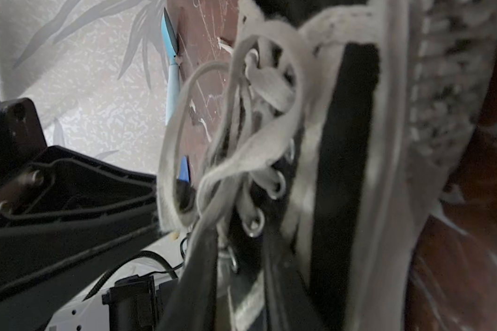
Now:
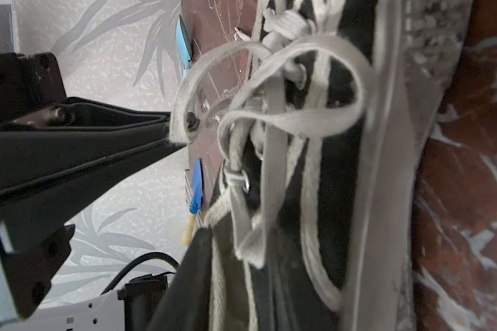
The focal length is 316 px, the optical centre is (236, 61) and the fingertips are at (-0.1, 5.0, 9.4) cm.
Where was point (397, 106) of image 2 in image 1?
[397, 203]
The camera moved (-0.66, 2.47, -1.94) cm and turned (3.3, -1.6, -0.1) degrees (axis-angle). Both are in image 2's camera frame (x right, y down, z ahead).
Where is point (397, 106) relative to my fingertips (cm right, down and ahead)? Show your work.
In image 1: (397, 203)
Lens distortion: small
With the camera's turn undone = (397, 203) rotated by (-3.3, 1.6, 0.1) degrees = (413, 228)
Parallax in y = 228 - 106 = 122 px
Pixels from centre = 228 - 61 = 167 px
Depth = (focal length × move down - pixels from centre × move ahead) / parallax = (316 × 2.47 - 167 × (-1.94)) / 122 = (780.52 - (-323.98)) / 122 = 1104.5 / 122 = 9.1 cm
Right of the camera = (x - centre x) × depth / focal length = (397 - 236) × 9.1 / 316 = 4.6 cm
Down from the camera = (y - centre y) × depth / focal length = (106 - 61) × 9.1 / 316 = 1.3 cm
Offset = (right, down, depth) - fingertips = (4.6, 1.3, 9.1) - (-0.1, 5.0, 9.4) = (4.7, -3.7, -0.3) cm
Between the fingers? no
